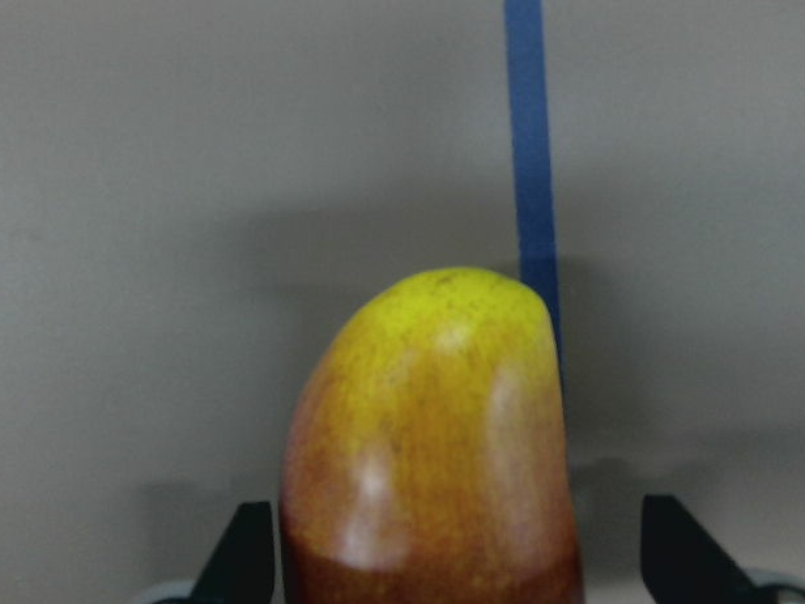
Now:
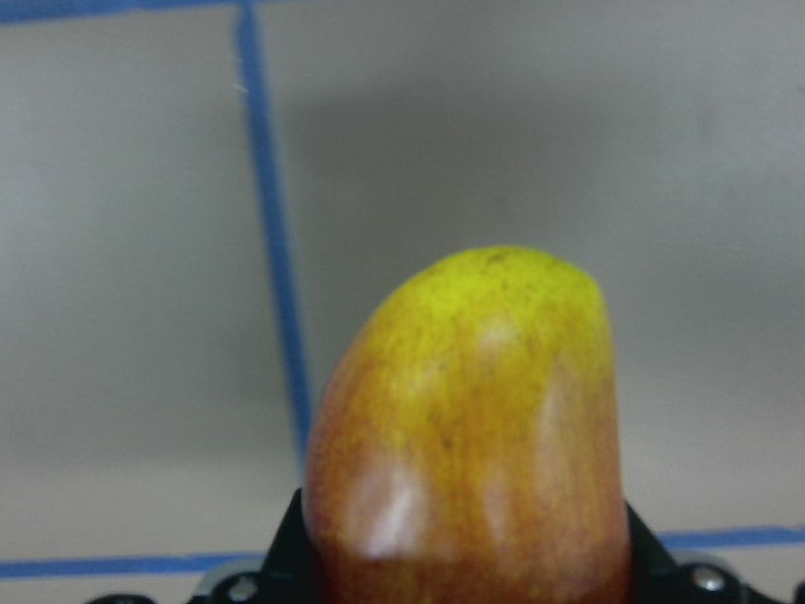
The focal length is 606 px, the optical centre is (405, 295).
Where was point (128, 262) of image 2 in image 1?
out of view
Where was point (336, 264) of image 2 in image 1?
out of view
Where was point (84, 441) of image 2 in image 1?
out of view
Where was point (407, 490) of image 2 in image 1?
moved
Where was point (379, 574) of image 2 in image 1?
moved
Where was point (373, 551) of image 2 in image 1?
moved
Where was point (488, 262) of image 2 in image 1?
moved
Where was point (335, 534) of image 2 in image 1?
moved
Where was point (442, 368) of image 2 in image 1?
moved
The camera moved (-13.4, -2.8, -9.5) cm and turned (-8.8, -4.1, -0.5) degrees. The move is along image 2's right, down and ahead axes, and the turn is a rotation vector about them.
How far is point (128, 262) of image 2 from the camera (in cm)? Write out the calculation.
Same point in image 1: out of view, so can't triangulate
Estimated depth ≈ 25.5 cm
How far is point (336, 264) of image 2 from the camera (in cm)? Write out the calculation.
Same point in image 1: out of view, so can't triangulate
Estimated depth ≈ 25.5 cm
